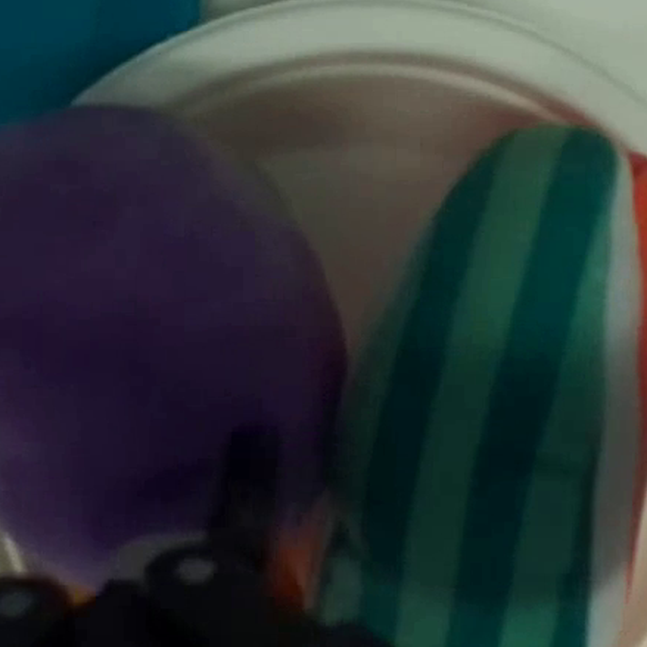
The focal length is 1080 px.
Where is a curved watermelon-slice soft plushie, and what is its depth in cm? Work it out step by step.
Position in the image: (490, 428)
Edges: (350, 392), (641, 440)
Apparent size = √((641 − 350)² + (440 − 392)²) = 295 px
True size ≈ 4.4 cm
Depth = focal length × true size / apparent size = 1080 × 4.4 / 295 = 16.1 cm
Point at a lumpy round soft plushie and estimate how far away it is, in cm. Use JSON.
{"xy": [106, 308], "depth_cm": 15.7}
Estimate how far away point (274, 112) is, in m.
0.22
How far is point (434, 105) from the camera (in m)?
0.23
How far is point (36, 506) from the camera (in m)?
0.16
